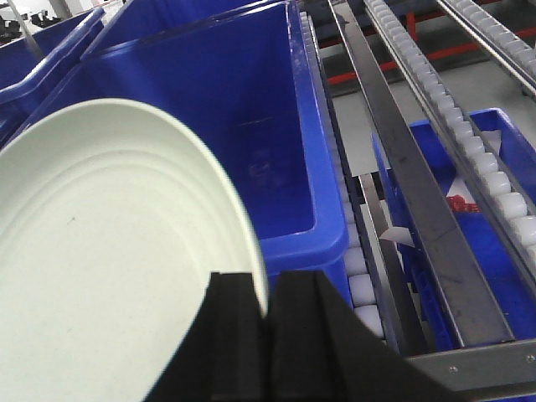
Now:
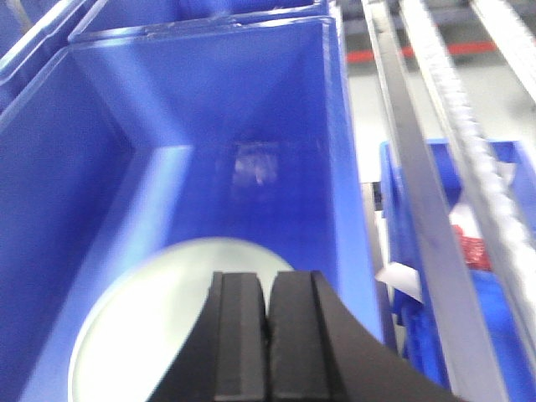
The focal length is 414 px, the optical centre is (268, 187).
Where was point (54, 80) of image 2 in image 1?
[72, 87]
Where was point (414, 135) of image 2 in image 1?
[380, 87]
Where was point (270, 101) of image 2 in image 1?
[253, 83]
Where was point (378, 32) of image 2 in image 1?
[344, 23]
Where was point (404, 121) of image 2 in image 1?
[370, 82]
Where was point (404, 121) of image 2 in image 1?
[371, 82]
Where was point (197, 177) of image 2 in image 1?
hidden
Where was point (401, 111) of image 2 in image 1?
[368, 76]
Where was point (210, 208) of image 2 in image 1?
hidden
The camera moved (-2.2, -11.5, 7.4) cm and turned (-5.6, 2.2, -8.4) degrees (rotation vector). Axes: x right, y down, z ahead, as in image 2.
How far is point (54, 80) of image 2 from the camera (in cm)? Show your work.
Match in image 1: (72, 87)
Lens distortion: small
With the camera's turn undone = (72, 87) rotated by (5.6, -2.2, 8.4) degrees = (66, 10)
Disparity in y = 10 − 80 = -70 px
Pixels from centre = 10 − 187 = -177 px
Depth = (focal length × move down − pixels from centre × move ahead) / disparity = (414 × (-11.5) − (-177) × 7.4) / (-70) = (-4761 − (-1309.8)) / (-70) = -3451.2 / (-70) = 49.3 cm
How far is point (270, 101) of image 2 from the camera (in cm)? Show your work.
Match in image 1: (253, 83)
Lens distortion: small
With the camera's turn undone = (253, 83) rotated by (5.6, -2.2, 8.4) degrees = (255, 36)
Disparity in y = 36 − 101 = -65 px
Pixels from centre = 36 − 187 = -151 px
Depth = (focal length × move down − pixels from centre × move ahead) / disparity = (414 × (-11.5) − (-151) × 7.4) / (-65) = (-4761 − (-1117.4)) / (-65) = -3643.6 / (-65) = 56.1 cm
